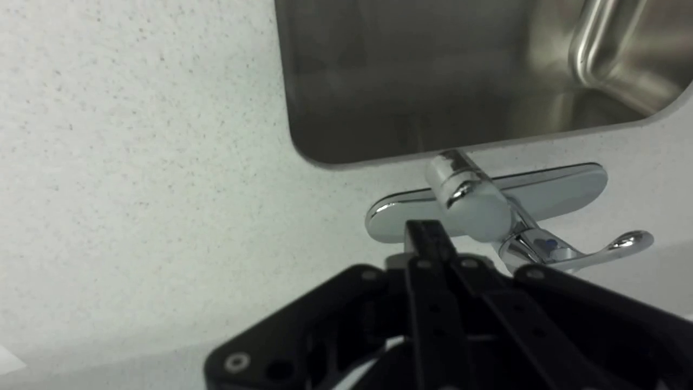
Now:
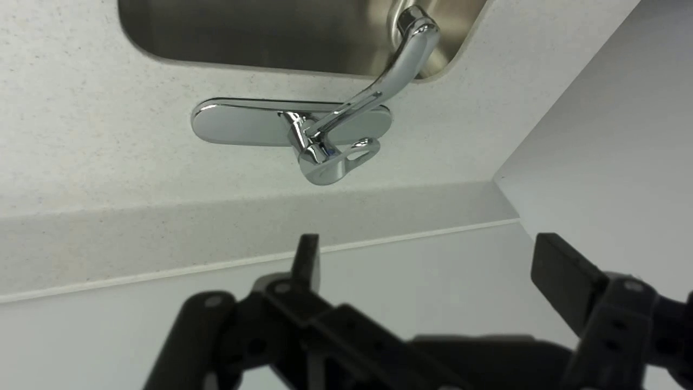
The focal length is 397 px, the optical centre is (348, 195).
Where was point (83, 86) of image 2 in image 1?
[260, 210]
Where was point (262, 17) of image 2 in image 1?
[422, 91]
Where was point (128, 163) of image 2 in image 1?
[304, 276]
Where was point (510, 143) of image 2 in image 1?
out of view
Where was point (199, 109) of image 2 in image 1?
[374, 211]
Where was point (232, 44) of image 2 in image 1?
[398, 129]
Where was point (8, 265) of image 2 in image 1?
out of view
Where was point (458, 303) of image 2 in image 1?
out of view
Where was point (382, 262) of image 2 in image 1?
hidden
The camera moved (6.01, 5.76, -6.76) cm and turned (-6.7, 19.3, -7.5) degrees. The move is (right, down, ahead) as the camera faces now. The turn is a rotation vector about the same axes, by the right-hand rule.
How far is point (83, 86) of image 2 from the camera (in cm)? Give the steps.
Match in image 1: (260, 210)
Lens distortion: small
Corrected for the turn = (260, 210) rotated by (6.7, -19.3, 7.5) degrees = (103, 139)
Parallax in y = 139 − 86 = 53 px
Pixels from centre = 139 − 195 = -56 px
Depth = (focal length × move down − pixels from centre × move ahead) ÷ parallax = (397 × 5.76 − (-56) × (-6.76)) ÷ 53 = (2286.72 − 378.56) ÷ 53 = 1908.16 ÷ 53 = 36.0 cm
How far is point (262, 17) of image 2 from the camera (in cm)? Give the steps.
Match in image 1: (422, 91)
Lens distortion: small
Corrected for the turn = (422, 91) rotated by (6.7, -19.3, 7.5) degrees = (304, 43)
Parallax in x = 304 − 262 = 42 px
Pixels from centre = 304 − 348 = -44 px
Depth = (focal length × move right − pixels from centre × move ahead) ÷ parallax = (397 × 6.01 − (-44) × (-6.76)) ÷ 42 = (2385.97 − 297.44) ÷ 42 = 2088.53 ÷ 42 = 49.7 cm
